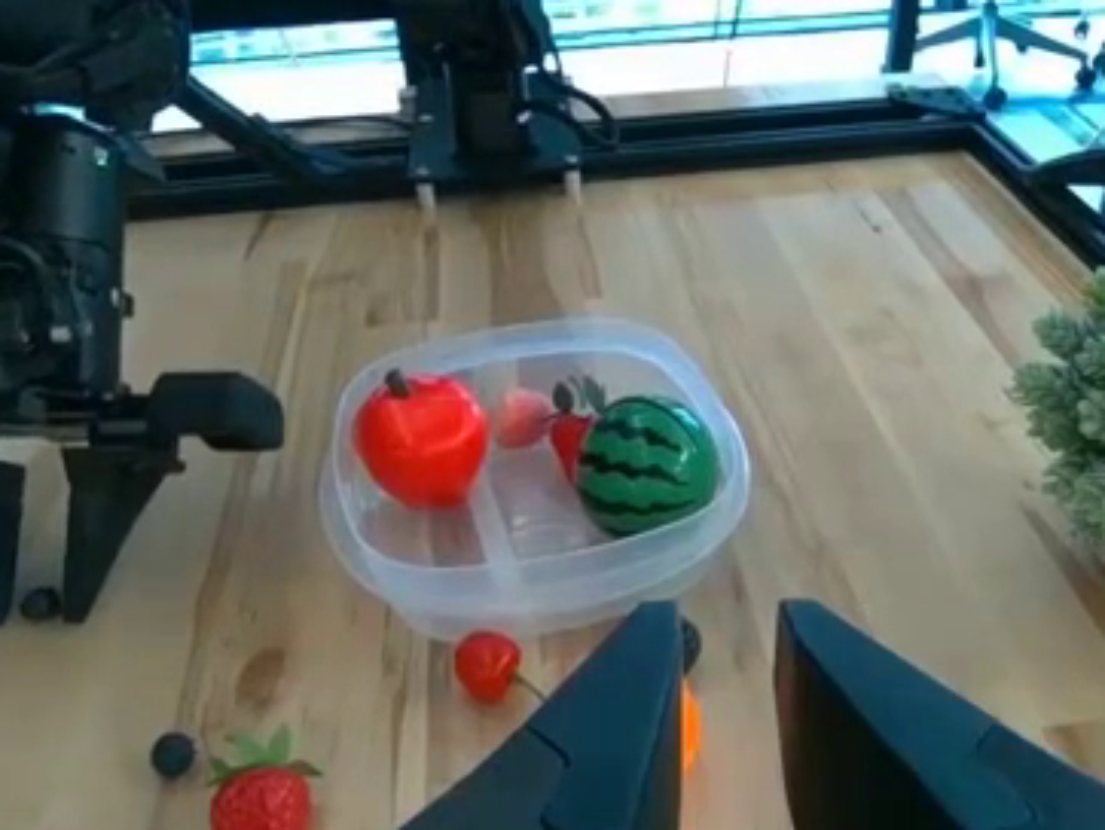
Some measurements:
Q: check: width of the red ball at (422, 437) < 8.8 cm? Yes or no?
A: Yes
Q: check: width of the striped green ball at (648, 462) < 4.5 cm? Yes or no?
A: No
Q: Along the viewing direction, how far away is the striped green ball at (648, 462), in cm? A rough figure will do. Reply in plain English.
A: In this image, the depth of the striped green ball at (648, 462) is roughly 40 cm.
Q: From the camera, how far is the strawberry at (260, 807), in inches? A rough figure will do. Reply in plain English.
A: The strawberry at (260, 807) sits 12 in from the camera.
